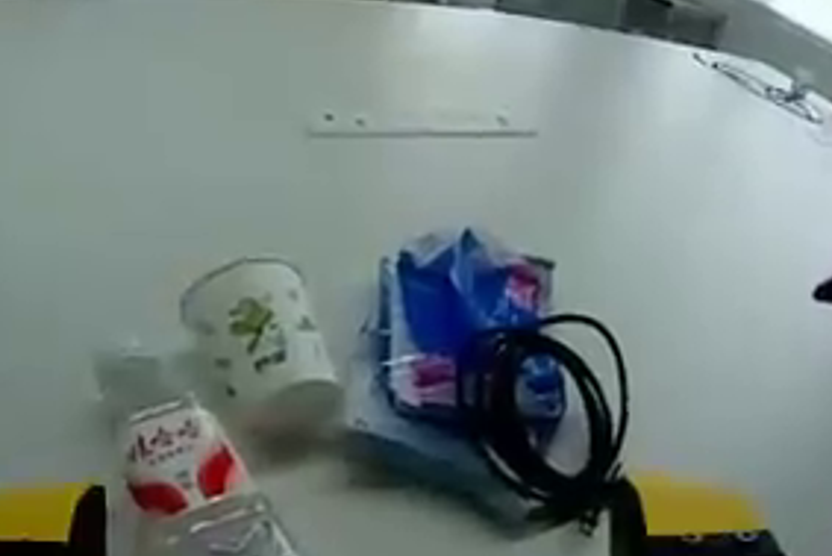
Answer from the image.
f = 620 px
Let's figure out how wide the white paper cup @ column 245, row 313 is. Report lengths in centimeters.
5.8 cm
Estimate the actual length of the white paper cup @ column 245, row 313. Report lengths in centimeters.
9.7 cm
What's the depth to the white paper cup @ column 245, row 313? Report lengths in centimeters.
30.8 cm
